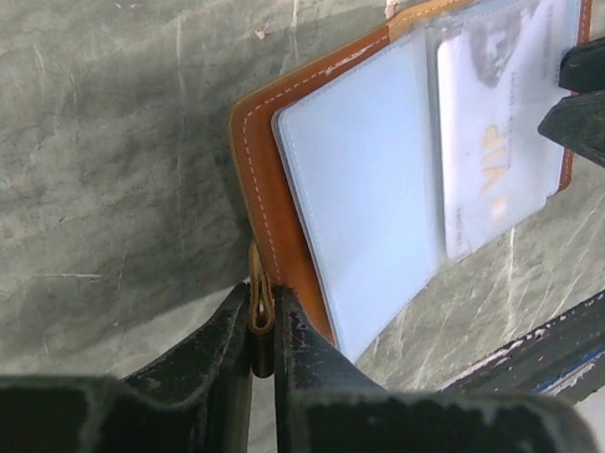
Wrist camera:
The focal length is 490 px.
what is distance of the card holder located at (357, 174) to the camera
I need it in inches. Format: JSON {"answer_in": 5.6}
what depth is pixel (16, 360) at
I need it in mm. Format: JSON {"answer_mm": 129}
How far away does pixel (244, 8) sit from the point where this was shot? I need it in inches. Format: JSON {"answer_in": 4.8}
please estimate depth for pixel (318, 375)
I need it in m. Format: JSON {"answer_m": 0.084}
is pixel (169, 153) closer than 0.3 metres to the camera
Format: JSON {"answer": true}
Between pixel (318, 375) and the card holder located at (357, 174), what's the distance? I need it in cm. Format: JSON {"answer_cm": 7.3}
